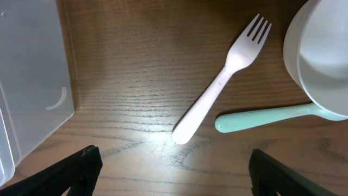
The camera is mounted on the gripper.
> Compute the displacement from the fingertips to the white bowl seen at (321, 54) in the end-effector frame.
right by 14.6cm; up by 3.8cm; forward by 10.3cm
